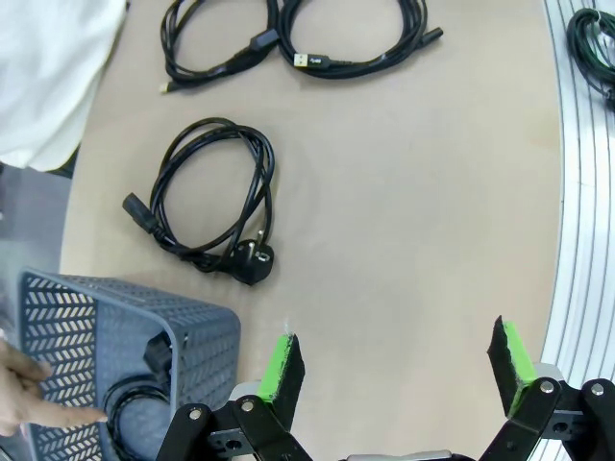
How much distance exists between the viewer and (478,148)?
0.300m

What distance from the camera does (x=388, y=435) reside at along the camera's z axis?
291mm

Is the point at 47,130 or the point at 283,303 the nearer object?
the point at 283,303

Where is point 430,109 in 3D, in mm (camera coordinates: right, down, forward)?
(121, -125, 314)

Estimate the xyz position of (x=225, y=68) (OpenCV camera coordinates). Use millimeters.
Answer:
(-93, -190, 357)

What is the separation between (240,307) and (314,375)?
3.88 inches

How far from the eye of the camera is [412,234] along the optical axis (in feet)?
1.007

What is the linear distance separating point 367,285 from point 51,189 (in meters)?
1.988

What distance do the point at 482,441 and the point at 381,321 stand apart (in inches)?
6.54

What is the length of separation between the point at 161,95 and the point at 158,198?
13.9 cm

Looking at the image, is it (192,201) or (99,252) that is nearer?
(192,201)

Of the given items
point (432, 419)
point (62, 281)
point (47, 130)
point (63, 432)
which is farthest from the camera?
point (47, 130)

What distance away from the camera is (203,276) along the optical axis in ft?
1.153

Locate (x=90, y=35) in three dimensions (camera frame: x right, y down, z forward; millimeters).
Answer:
(-328, -304, 390)

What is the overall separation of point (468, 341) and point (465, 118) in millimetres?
213

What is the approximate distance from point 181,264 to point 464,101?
1.122ft

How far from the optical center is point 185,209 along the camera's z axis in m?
0.364

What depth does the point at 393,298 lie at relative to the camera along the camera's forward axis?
305 mm

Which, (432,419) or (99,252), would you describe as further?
(99,252)

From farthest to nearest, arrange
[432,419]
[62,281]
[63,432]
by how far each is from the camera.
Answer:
[63,432] → [432,419] → [62,281]

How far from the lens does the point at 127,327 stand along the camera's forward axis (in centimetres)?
36.4

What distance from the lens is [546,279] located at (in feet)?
0.891

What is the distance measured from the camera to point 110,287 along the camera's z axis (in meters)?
0.294
